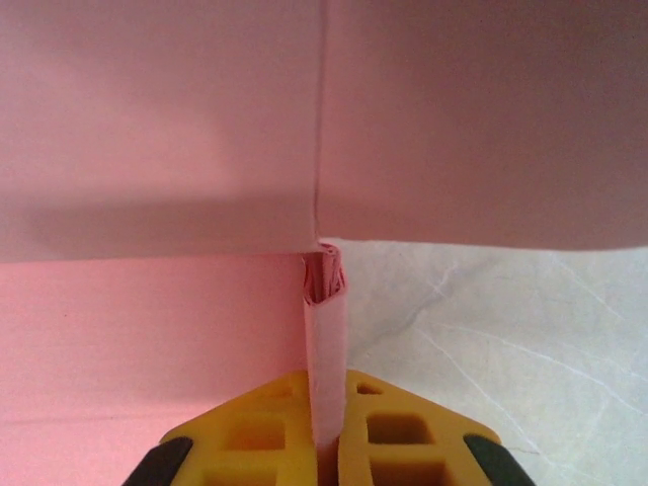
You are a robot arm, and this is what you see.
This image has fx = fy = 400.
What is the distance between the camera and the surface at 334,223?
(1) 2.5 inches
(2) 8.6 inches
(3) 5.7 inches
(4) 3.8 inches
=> 4
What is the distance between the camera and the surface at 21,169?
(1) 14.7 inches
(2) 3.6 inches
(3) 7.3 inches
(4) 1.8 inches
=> 2
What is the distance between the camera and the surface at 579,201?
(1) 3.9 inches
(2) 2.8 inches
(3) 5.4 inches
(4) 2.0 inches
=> 1
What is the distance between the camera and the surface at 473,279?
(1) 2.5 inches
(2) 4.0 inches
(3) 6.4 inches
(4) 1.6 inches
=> 2
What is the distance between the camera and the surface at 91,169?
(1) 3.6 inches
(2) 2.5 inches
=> 1
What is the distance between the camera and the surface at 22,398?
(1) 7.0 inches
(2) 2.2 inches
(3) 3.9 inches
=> 3
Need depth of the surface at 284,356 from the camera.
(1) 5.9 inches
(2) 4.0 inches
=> 2
